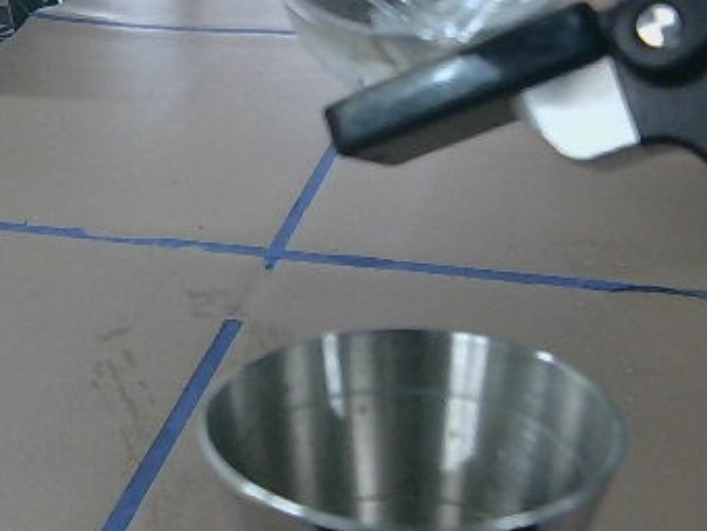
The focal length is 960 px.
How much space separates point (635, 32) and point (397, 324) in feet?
1.383

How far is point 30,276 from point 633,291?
0.359 metres

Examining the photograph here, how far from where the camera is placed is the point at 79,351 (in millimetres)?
523

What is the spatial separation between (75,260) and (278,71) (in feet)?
1.087

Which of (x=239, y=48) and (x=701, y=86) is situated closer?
(x=701, y=86)

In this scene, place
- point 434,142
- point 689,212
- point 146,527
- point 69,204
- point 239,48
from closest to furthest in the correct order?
point 434,142 < point 146,527 < point 689,212 < point 69,204 < point 239,48

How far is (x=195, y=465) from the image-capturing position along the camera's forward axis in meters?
0.447

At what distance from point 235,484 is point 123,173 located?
0.541 metres

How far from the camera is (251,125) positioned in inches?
30.10

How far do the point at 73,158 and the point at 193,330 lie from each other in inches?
10.08

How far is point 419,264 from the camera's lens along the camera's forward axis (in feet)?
1.918

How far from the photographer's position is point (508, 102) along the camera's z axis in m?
0.129

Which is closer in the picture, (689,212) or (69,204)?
(689,212)

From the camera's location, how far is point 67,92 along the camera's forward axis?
0.840 meters

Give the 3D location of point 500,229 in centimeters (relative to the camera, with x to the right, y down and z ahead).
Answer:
(9.3, -2.3, 61.6)

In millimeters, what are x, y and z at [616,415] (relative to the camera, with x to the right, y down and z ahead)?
(61, 35, 227)

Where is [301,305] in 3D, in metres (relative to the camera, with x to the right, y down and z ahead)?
(-0.030, 0.023, 0.551)

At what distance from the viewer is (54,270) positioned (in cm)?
59.3

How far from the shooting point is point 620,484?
42.9 centimetres

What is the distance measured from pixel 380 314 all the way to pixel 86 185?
26.8 centimetres

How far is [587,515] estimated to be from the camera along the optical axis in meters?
0.207

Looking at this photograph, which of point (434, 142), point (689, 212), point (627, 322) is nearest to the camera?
point (434, 142)

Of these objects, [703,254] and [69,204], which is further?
[69,204]
